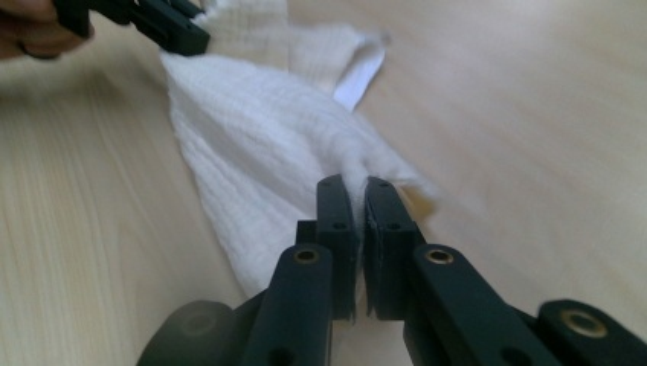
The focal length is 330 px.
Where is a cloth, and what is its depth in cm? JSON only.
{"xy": [270, 136], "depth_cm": 16.1}
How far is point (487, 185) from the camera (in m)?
0.184
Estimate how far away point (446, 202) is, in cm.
18.0
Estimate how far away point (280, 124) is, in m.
0.166
